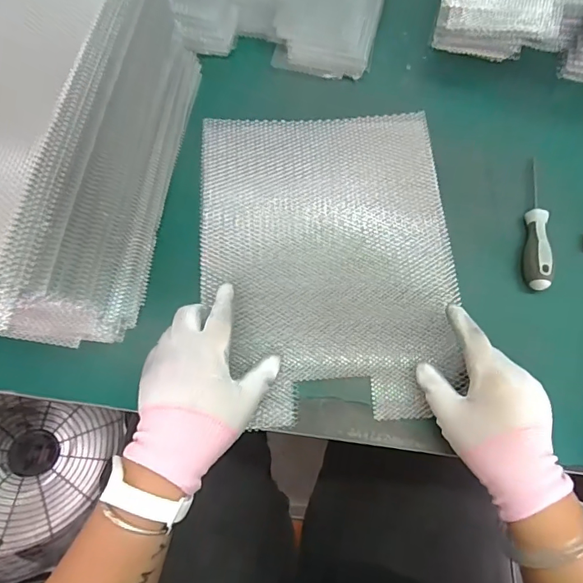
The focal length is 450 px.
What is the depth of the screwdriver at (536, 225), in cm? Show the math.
Opposite edges: (532, 159), (538, 291)
Actual size across the line of sight: about 13.8 cm
Apparent size = sqrt((538 - 532)^2 + (291 - 159)^2) = 132 px
Depth = focal length * actual size / apparent size = 450 * 13.8 / 132 = 47.0 cm
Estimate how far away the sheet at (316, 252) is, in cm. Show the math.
Opposite edges: (292, 119), (290, 426)
Actual size across the line of sight: about 30.9 cm
Apparent size = sqrt((292 - 290)^2 + (426 - 119)^2) = 307 px
Depth = focal length * actual size / apparent size = 450 * 30.9 / 307 = 45.3 cm
